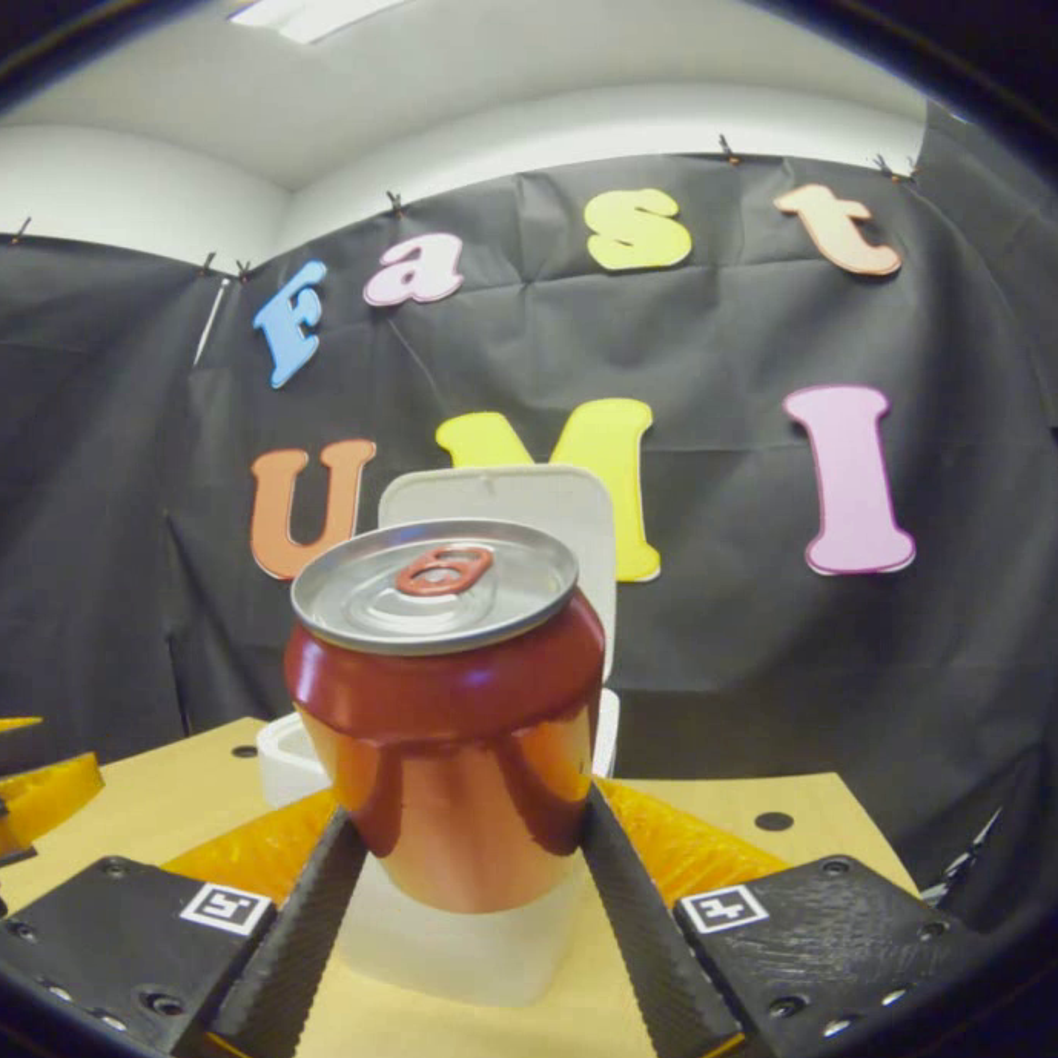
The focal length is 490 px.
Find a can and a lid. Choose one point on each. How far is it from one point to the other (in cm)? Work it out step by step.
Can: at (444, 654), depth ≈ 7.7 cm
Lid: at (444, 585), depth ≈ 8.8 cm
Offset in the image plane ≈ 1.2 cm
Depth offset = 8.8 - 7.7 = 1.1 cm
Total distance = √(offset in the image plane² + depth offset²) = √(1.2² + 1.1²) = 1.6 cm
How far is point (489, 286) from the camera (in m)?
0.755
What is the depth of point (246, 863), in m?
0.084
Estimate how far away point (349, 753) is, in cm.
8.3
